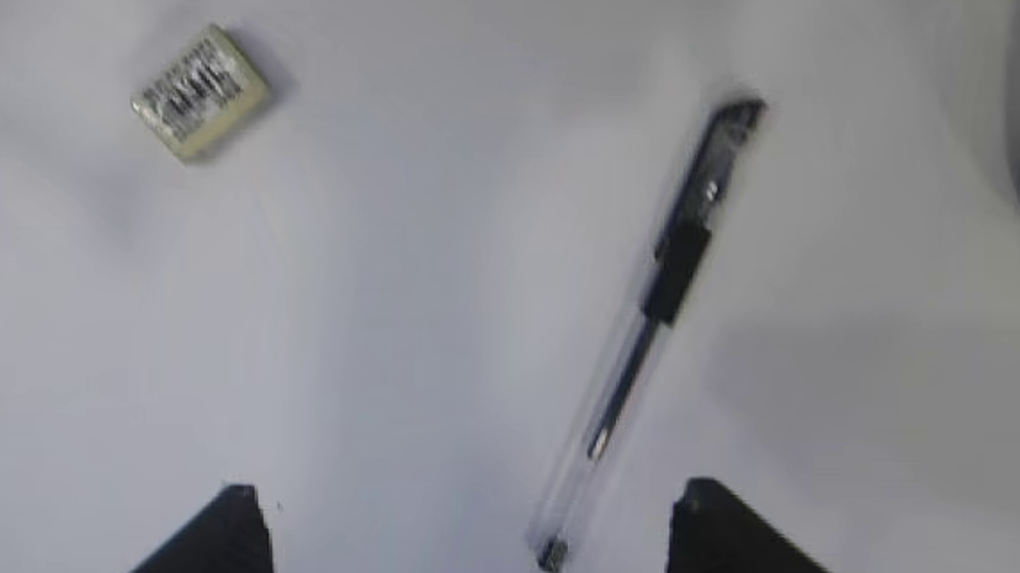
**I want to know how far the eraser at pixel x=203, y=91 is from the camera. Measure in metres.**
0.241

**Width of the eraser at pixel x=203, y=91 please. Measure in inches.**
1.3

